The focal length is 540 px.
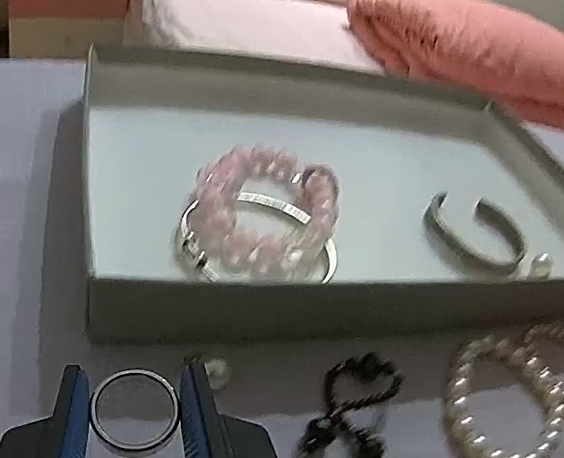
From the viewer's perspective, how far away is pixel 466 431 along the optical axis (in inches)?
7.68

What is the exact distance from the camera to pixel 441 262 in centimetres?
27.9

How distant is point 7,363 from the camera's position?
0.537 ft

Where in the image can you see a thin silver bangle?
(198, 252)

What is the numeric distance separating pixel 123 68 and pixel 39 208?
0.129 meters

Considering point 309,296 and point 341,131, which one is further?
point 341,131

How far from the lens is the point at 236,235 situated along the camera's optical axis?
0.236m

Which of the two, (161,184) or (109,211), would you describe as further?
(161,184)

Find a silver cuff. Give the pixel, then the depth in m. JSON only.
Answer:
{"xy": [472, 231], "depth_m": 0.313}

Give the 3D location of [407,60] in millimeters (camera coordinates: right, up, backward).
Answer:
(346, 434, -1341)

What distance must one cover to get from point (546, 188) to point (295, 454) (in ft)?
0.985

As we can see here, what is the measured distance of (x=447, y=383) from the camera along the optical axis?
0.216m

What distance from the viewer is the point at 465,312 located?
231 mm

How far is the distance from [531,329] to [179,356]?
183 mm

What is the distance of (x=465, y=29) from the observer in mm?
1239

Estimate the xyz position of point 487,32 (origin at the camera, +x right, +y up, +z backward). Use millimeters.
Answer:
(561, 496, -1259)

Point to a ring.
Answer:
(135,423)

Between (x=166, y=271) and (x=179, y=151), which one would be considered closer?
(x=166, y=271)

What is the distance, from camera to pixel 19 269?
198 millimetres

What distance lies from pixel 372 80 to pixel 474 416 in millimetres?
253
